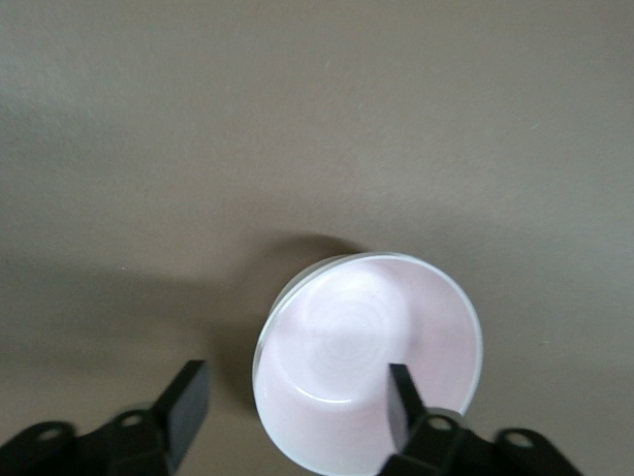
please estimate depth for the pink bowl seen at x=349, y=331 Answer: 22.0 cm
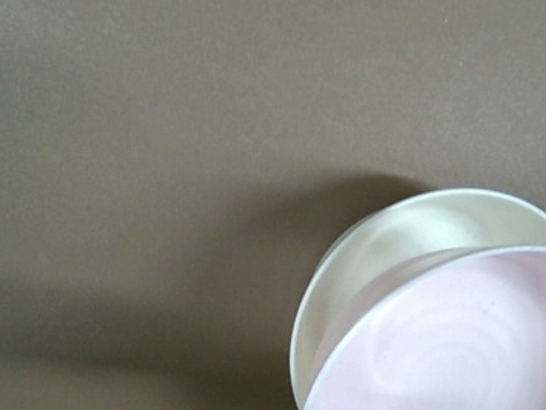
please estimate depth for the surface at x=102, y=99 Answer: 21.9 cm
